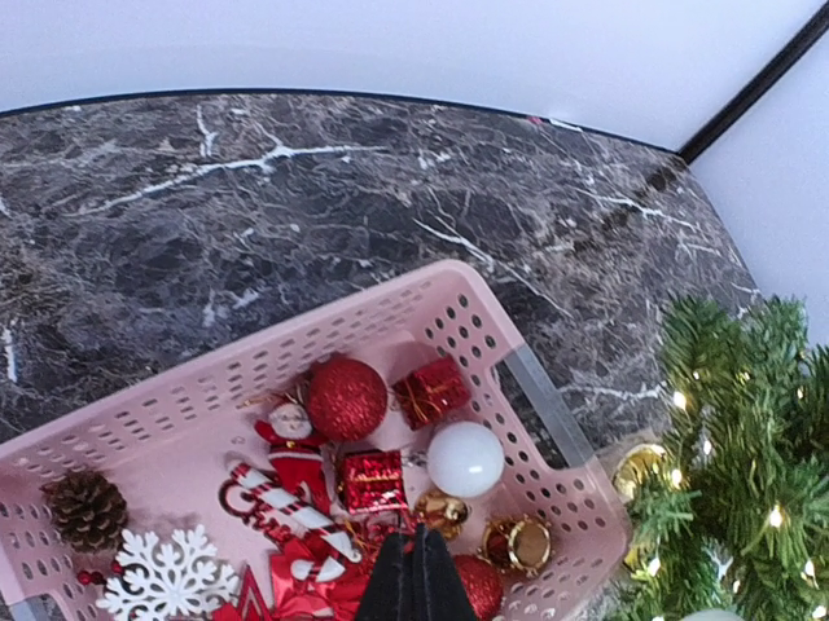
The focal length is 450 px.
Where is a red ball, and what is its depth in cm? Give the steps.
Pixel: (346, 400)
Edges: (338, 441), (354, 360)
Apparent size = sqrt((354 - 338)^2 + (441 - 360)^2) = 83 px
Physical size ≈ 4.7 cm
Depth = focal length * physical size / apparent size = 450 * 4.7 / 83 = 25.5 cm
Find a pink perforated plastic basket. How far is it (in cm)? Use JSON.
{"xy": [162, 436], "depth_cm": 22.5}
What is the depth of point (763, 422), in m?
0.133
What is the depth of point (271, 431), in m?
0.246
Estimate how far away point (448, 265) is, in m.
0.257
